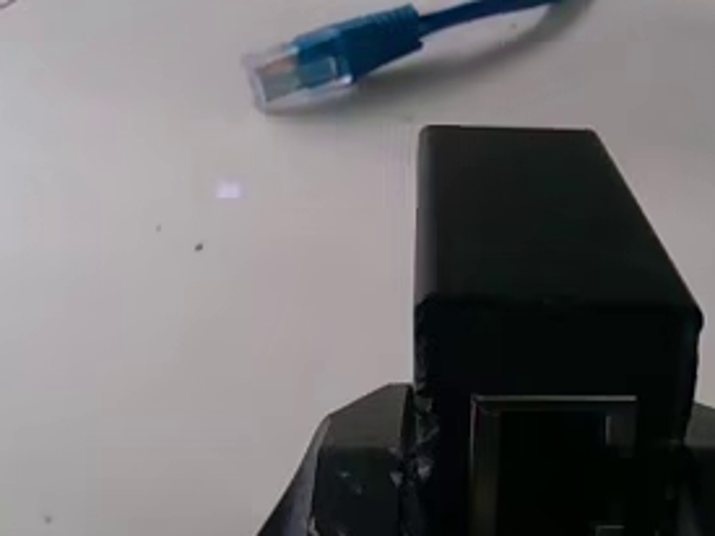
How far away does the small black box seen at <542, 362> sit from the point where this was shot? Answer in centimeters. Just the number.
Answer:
7.2
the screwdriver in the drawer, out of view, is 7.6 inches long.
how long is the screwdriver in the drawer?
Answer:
7.6 inches
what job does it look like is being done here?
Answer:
plugging in a network cable
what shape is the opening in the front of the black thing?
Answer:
roughly rectangular
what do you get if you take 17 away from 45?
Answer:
45 minus 17 is 28.
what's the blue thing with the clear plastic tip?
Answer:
it's an ethernet cable with a clear plug on its end.
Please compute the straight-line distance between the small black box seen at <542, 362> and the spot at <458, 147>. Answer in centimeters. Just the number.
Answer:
3.5
